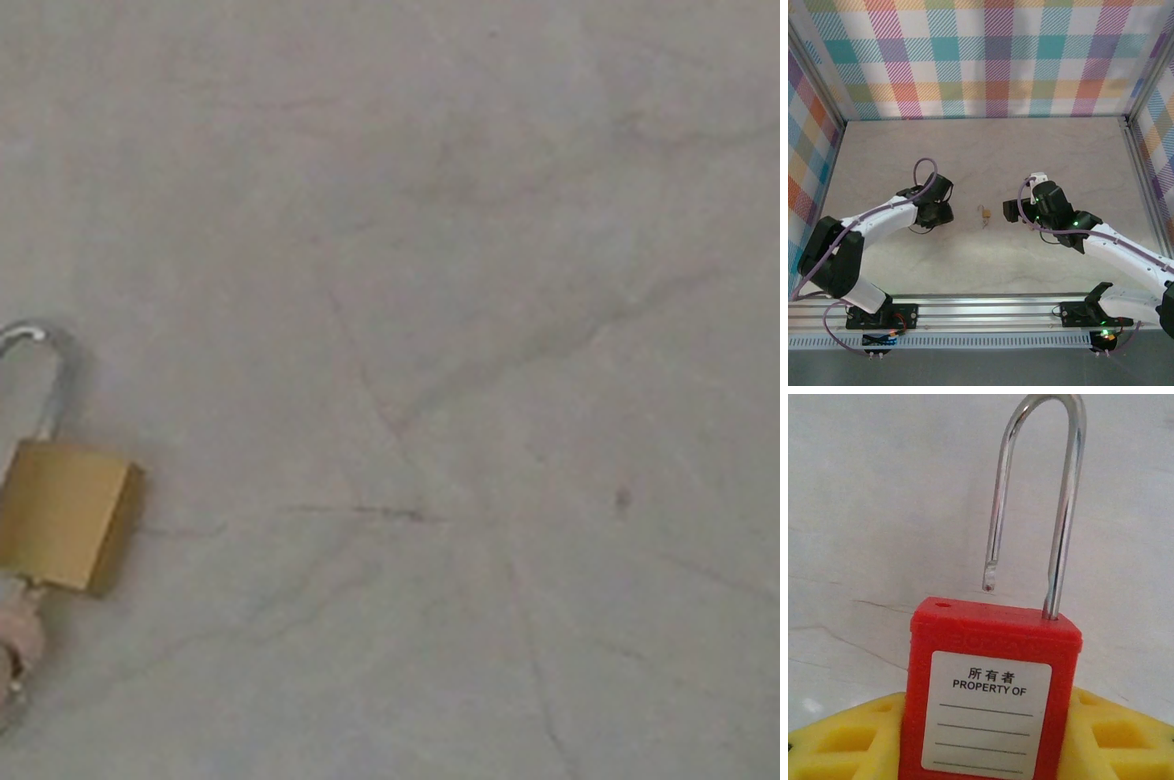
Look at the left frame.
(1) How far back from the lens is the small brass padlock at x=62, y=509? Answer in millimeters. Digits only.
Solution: 261
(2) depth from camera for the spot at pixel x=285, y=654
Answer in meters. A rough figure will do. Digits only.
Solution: 0.25
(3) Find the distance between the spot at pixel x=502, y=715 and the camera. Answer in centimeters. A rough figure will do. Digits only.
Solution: 24
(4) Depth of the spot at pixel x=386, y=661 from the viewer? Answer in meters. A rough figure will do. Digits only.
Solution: 0.25
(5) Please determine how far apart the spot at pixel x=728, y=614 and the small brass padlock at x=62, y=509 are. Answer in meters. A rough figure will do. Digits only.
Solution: 0.12
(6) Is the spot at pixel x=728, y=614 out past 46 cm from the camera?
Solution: no
